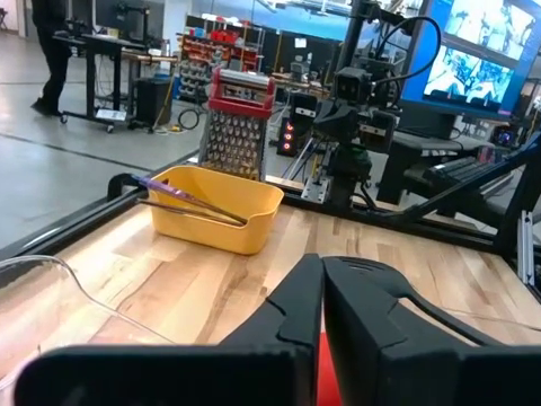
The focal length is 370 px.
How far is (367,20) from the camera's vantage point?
56.2 cm

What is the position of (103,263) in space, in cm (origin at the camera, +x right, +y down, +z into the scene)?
(-19.3, 7.0, 43.0)

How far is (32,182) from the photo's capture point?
7.453 feet

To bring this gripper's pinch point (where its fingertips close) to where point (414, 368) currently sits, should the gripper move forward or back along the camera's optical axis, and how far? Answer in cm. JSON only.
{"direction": "back", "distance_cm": 6.1}

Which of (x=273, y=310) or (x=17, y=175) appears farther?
(x=17, y=175)

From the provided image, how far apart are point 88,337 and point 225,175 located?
0.30m

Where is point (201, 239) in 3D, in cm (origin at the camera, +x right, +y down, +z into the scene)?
(-9.0, 4.8, 48.2)

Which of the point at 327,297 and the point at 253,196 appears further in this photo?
the point at 253,196

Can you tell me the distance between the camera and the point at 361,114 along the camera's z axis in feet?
1.89

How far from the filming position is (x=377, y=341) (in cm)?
6.1

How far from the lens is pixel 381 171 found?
82.3 cm

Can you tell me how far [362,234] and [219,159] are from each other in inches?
11.36

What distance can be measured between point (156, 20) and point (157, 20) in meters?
0.01

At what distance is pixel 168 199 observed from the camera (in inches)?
21.74

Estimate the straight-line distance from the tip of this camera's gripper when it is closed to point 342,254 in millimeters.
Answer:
421

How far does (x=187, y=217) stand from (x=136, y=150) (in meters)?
2.67

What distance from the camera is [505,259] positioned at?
0.59 m

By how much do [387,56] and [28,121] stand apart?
3386mm

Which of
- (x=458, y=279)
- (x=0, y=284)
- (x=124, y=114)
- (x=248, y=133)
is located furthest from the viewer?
(x=124, y=114)

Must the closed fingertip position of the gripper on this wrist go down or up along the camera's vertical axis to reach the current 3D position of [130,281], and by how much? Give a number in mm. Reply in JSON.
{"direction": "down", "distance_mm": 66}

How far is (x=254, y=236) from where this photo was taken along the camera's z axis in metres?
0.47

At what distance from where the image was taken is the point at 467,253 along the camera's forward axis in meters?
0.57

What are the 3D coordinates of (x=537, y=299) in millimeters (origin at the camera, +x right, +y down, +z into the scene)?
(374, 135, 487)

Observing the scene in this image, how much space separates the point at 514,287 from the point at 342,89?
0.38 meters

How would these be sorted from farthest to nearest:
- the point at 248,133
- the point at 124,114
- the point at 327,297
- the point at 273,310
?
the point at 124,114 → the point at 248,133 → the point at 327,297 → the point at 273,310

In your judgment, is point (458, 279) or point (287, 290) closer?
point (287, 290)

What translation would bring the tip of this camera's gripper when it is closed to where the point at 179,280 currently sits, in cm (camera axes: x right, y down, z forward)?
(-11.9, 6.8, 31.3)
